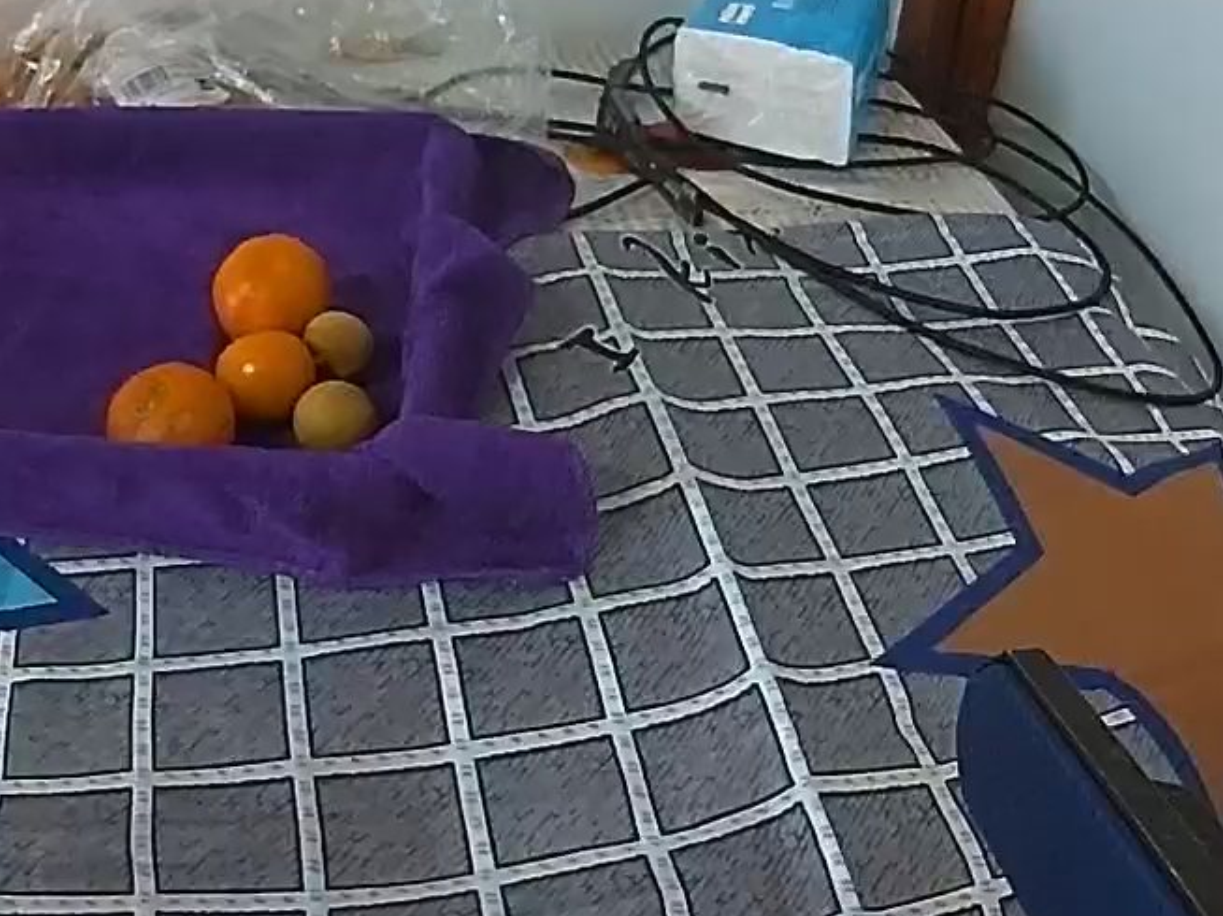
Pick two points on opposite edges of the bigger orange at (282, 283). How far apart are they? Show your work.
Actual size ≈ 4.2 cm
Opposite edges: (211, 288), (330, 280)
Size in the image = sqrt((330 - 211)^2 + (288 - 280)^2) = 119 px
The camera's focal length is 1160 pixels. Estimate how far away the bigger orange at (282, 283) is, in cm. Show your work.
Distance from the camera = focal length * actual size / size in the image = 1160 * 4.2 / 119 = 40.9 cm
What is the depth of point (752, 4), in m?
0.543
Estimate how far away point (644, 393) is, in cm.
38.7
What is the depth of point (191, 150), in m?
0.485
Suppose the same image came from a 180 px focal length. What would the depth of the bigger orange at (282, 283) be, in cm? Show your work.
Distance from the camera = focal length * actual size / size in the image = 180 * 4.2 / 119 = 6.4 cm
